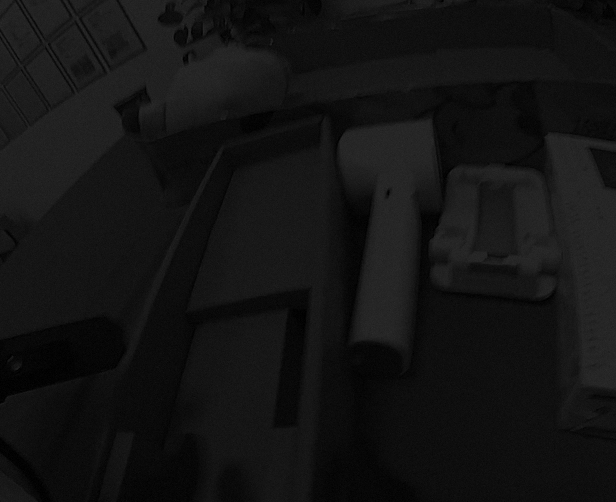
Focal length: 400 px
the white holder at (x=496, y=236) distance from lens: 189mm
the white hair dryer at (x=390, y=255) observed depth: 182mm
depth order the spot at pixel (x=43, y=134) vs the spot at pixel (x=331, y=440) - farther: the spot at pixel (x=43, y=134)
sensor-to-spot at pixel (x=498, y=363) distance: 161mm
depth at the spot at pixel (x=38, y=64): 1504mm
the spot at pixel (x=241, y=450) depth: 129mm
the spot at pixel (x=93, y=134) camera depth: 1775mm
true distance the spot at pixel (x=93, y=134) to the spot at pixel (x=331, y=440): 2100mm
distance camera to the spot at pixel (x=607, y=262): 138mm
